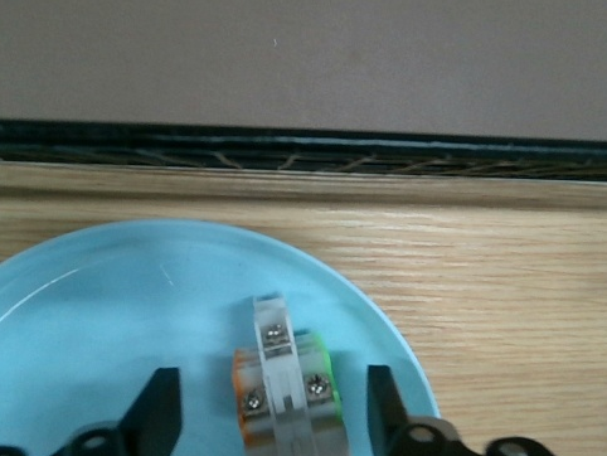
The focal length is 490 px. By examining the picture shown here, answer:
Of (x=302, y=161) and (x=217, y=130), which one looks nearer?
(x=217, y=130)

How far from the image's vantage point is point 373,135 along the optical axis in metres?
0.111

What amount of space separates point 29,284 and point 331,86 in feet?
0.762

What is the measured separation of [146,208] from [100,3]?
0.684 feet

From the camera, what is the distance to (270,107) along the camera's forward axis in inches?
12.90

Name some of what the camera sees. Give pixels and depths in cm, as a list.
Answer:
- plate [62, 340]: 16.9 cm

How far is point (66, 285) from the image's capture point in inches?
6.55

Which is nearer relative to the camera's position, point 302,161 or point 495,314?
point 302,161

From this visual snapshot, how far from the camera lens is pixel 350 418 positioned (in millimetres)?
178

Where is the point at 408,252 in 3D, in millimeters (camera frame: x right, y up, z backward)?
(40, -9, -186)

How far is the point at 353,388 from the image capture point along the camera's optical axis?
177 millimetres

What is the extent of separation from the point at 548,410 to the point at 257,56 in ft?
0.855

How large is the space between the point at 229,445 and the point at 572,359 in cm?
13.9

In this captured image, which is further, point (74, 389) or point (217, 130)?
point (74, 389)

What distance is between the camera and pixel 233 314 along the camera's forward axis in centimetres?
17.4

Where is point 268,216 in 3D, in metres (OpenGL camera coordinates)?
(-0.013, 0.004, -0.178)

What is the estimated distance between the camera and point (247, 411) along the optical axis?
0.144m

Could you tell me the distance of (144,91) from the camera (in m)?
0.318
